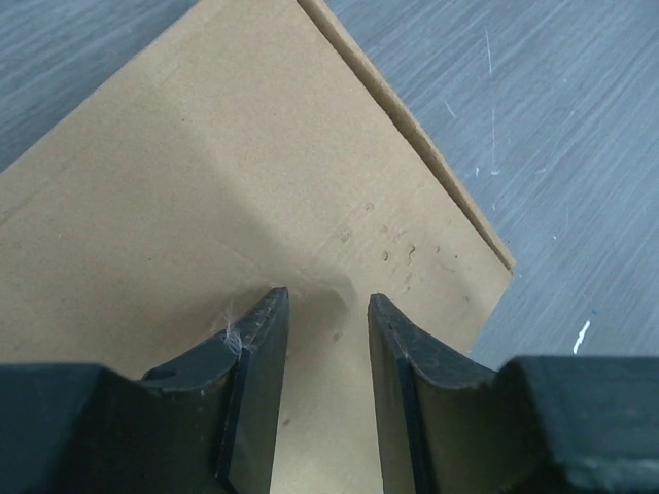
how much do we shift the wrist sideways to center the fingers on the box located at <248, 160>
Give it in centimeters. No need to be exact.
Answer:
Best guess: 3 centimeters to the left.
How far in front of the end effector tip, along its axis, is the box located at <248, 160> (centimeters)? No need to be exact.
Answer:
Roughly 3 centimeters.
